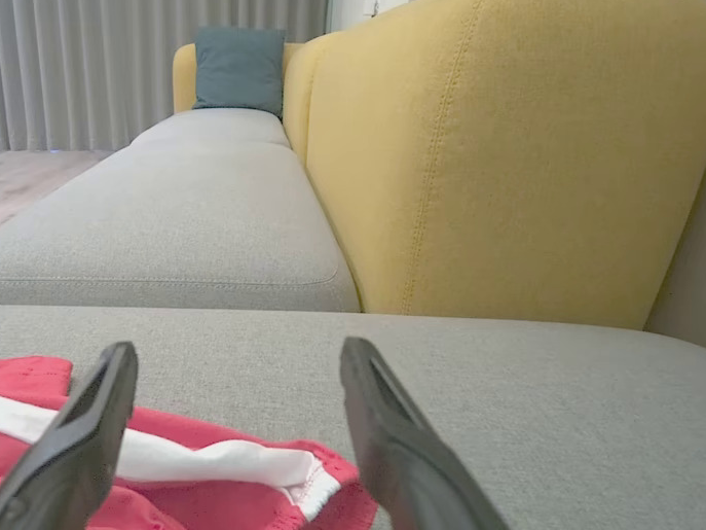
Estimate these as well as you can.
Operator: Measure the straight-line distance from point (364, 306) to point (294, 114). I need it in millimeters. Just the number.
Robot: 1346
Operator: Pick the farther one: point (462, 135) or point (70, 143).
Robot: point (70, 143)
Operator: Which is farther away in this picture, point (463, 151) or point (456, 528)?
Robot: point (463, 151)
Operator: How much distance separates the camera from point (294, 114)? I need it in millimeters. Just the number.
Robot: 1882
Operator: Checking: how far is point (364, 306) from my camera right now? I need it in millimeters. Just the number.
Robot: 696
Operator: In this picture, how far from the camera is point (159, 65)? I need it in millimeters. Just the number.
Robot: 3395
